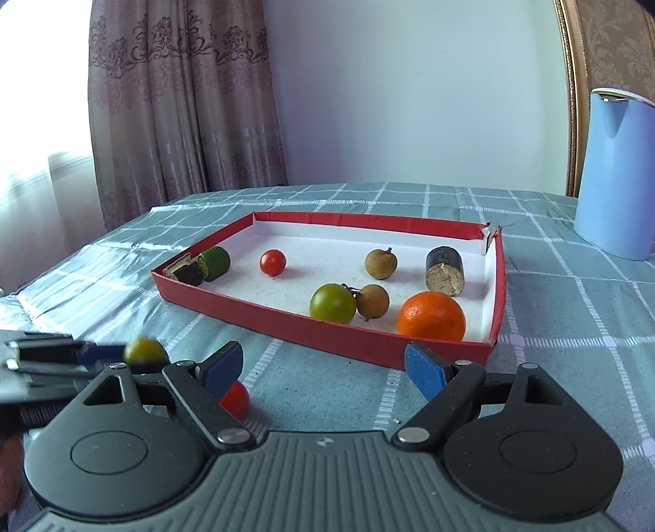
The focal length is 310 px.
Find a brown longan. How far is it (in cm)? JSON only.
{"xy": [372, 302], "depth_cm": 22.7}
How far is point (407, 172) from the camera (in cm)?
110.5
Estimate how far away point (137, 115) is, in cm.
80.5
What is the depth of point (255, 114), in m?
1.23
